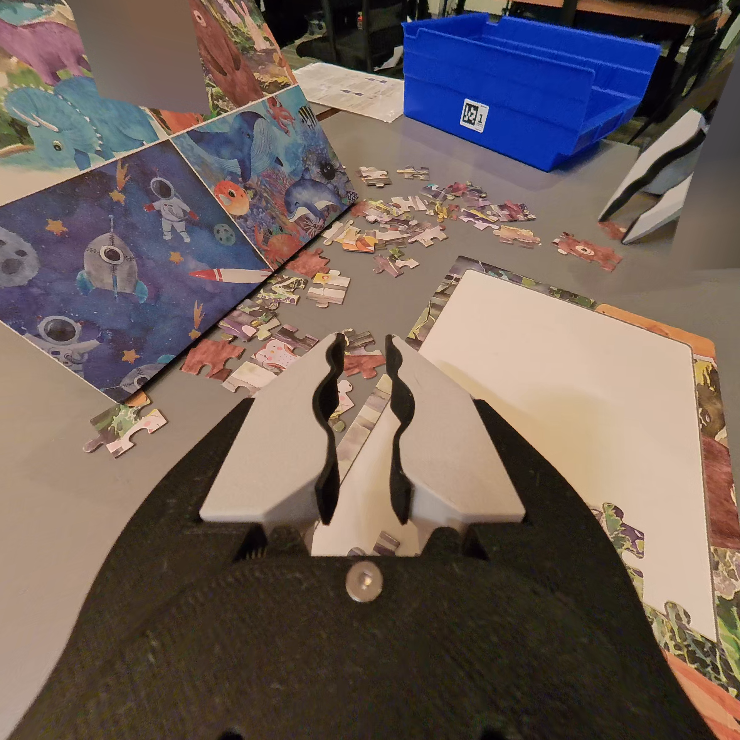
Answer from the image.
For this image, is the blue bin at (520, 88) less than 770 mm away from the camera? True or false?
True.
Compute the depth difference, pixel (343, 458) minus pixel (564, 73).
Approximately -159 mm.
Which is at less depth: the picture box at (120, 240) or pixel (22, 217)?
Pixel (22, 217).
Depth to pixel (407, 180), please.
Approximately 391 mm.
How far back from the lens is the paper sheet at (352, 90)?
Approximately 579 mm.
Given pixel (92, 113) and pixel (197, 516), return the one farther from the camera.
Pixel (92, 113).
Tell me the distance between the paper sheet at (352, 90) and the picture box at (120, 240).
Approximately 596 mm.
